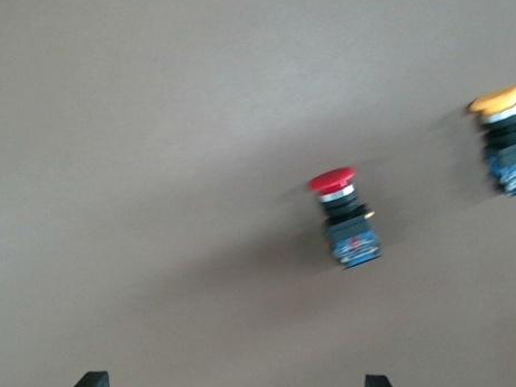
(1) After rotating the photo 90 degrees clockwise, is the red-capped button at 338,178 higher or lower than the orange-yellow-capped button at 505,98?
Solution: higher
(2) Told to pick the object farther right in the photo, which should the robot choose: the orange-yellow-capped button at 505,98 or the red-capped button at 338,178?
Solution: the orange-yellow-capped button
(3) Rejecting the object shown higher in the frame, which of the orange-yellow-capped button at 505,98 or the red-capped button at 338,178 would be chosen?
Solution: the red-capped button
